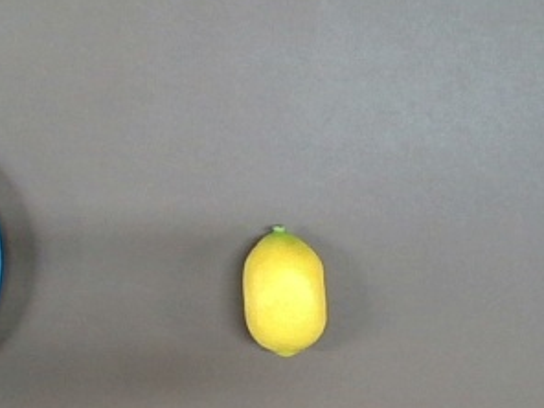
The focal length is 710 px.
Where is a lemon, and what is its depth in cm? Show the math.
Pixel: (285, 293)
Edge pixels: (284, 228), (284, 357)
Size in pixels = 357 − 228 = 129 px
Real size ≈ 9.1 cm
Distance = focal length × real size / size in pixels = 710 × 9.1 / 129 = 50.1 cm
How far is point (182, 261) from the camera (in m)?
0.542
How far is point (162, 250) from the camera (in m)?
0.541
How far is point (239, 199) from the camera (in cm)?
53.1
